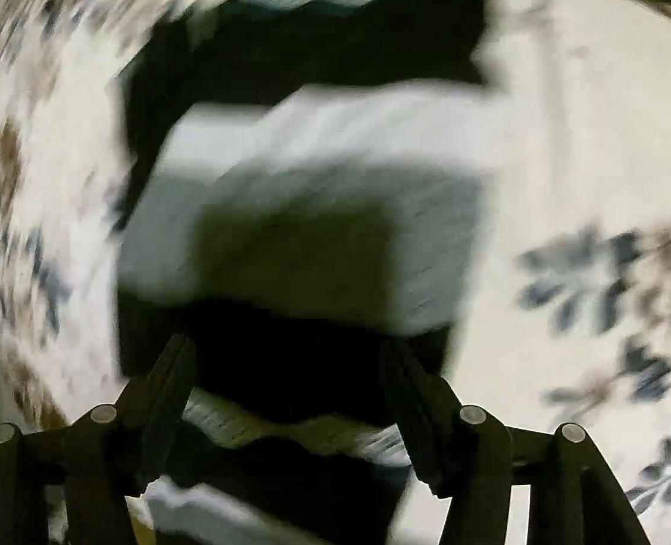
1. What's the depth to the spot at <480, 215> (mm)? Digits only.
141
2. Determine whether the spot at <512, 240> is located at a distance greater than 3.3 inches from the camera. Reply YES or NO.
YES
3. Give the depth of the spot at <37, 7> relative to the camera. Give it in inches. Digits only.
9.5
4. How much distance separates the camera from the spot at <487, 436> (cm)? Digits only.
7.1
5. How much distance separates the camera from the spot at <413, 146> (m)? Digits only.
0.146
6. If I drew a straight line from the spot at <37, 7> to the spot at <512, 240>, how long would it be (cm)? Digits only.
53.0
